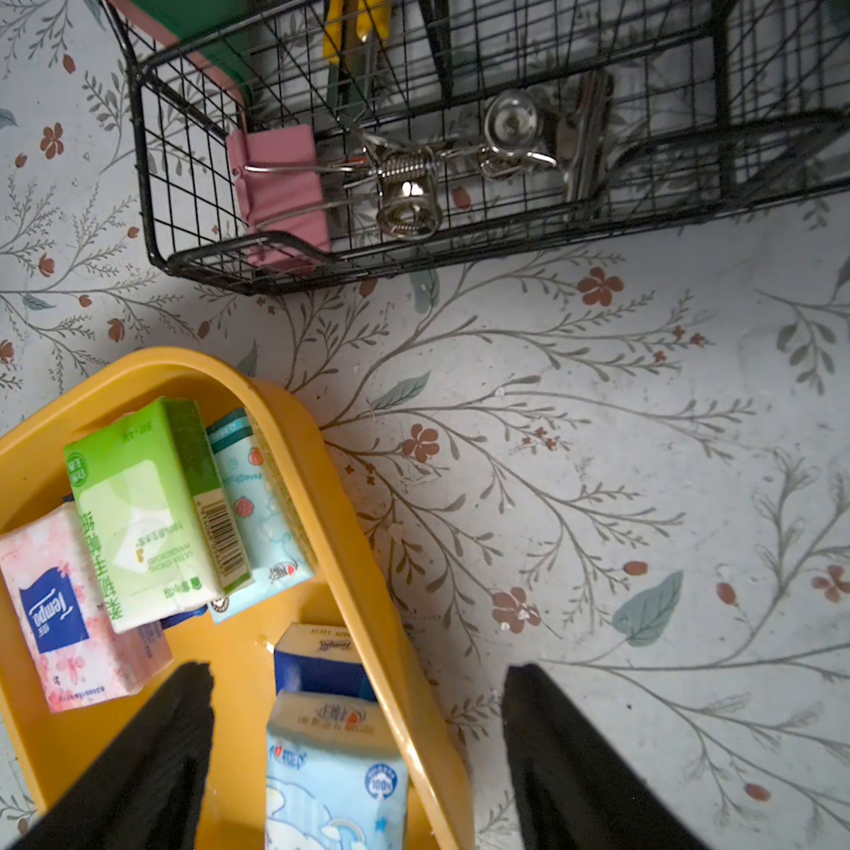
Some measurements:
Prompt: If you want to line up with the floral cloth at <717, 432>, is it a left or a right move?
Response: Right.

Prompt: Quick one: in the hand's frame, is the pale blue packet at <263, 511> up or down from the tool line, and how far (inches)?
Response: It's 1.5 in down.

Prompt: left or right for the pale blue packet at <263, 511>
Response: Left, judging by the image.

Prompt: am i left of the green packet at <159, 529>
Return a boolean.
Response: false

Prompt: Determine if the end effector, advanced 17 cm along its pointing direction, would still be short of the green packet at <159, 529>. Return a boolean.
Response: false

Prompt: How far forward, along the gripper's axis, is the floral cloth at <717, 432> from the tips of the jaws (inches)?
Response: 3.9 in or so.

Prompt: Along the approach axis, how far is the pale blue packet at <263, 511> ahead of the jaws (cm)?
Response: About 10.3 cm, forward only.

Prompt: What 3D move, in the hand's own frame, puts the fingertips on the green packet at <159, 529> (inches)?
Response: Go 3.1 in left, 1.1 in down and 3.1 in forward.

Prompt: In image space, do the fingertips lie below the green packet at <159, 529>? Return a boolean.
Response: True.

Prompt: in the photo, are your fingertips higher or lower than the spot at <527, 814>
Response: The fingertips are higher in the photo.

